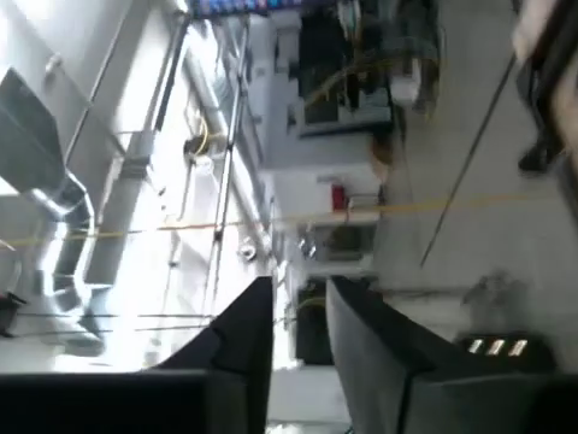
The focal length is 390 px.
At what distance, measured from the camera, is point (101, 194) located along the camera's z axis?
101.61 inches

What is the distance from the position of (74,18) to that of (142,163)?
1.059m

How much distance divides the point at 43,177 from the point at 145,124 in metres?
1.073

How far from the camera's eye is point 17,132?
6.555 ft

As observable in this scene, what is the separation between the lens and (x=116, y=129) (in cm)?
279.7

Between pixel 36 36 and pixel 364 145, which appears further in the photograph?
pixel 364 145

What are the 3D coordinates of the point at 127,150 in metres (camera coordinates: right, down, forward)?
(-1.255, -0.517, 2.933)

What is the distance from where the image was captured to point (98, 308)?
7.915 feet

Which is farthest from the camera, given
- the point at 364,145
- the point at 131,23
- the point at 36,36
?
the point at 364,145

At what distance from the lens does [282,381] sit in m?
2.956

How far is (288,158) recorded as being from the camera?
4320mm

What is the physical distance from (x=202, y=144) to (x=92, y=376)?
12.960 feet

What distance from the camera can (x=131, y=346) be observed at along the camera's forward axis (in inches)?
103.07

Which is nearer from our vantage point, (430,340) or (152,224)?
(430,340)

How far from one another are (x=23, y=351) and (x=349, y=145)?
331.5 centimetres

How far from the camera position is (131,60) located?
2997 millimetres

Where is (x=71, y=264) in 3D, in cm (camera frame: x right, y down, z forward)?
(-133.3, 29.1, 228.8)

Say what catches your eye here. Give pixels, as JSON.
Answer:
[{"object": "little open", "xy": [296, 295]}]
